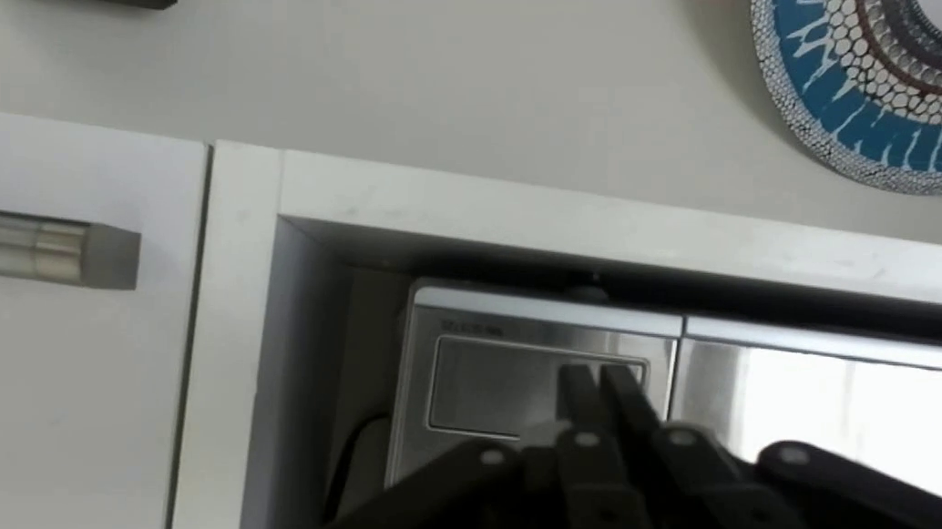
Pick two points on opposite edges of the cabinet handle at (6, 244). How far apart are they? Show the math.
Real size ~ 1.5 cm
Opposite edges: (3, 276), (11, 213)
Size in the image = sqrt((11 - 3)**2 + (276 - 213)**2) = 64 px
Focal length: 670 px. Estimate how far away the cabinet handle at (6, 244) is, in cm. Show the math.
Distance = focal length * real size / size in the image = 670 * 1.5 / 64 = 15.7 cm
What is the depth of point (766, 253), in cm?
20.5
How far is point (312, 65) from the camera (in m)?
0.546
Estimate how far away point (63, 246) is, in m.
0.155
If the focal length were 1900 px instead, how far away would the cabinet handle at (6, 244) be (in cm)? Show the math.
Distance = focal length * real size / size in the image = 1900 * 1.5 / 64 = 44.5 cm
